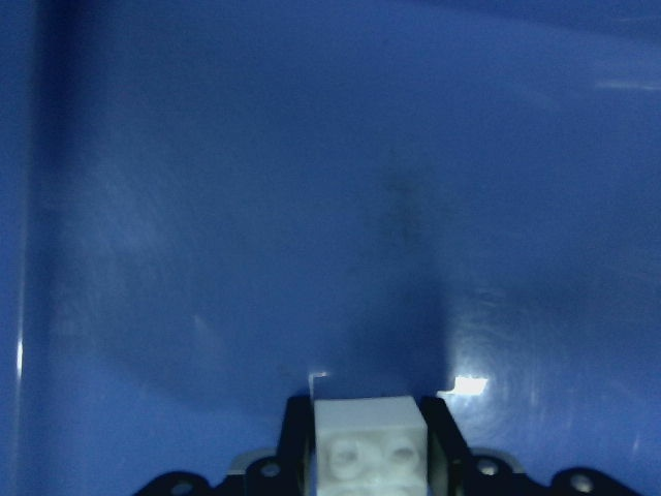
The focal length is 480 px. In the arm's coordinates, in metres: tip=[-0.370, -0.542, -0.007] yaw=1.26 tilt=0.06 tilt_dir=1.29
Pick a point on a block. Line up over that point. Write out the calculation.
Block: at (370, 438)
Where the gripper would land: (369, 419)
Offset right in the image: about -0.003 m
Offset up in the image: about 0.006 m (as if seen from straight overhead; perspective puts the point's pixel below the landing spot)
Image right, in the arm's axes = (cos(yaw), sin(yaw)) = (cos(1.26), sin(1.26)) = (0.306, 0.952)
Image up, in the arm's axes = (-sin(yaw), cos(yaw)) = (-0.952, 0.306)
Move = offset right * image right + offset up * image up = -0.003 * (0.306, 0.952) + 0.006 * (-0.952, 0.306) = (-0.007, -0.001) m
Target = tip + move = (-0.370, -0.542) + (-0.007, -0.001) = (-0.377, -0.543) m
Length of the move = sqrt((-0.007)^2 + (-0.001)^2) = 0.007 m
Lined up before moving (within 0.02 m)? 0.007 < 0.02, so yes
